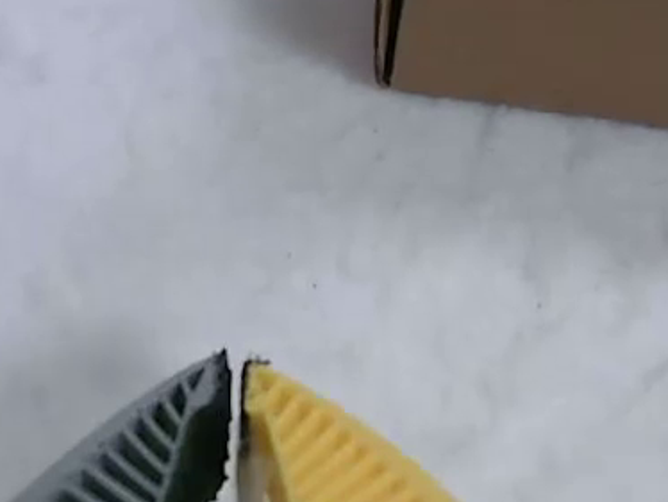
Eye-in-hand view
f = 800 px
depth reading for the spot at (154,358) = 161 mm
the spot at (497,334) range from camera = 165 mm
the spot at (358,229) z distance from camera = 173 mm
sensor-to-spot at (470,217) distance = 175 mm
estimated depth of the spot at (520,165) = 181 mm
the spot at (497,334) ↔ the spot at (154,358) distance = 69 mm
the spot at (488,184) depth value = 179 mm
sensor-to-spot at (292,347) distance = 162 mm
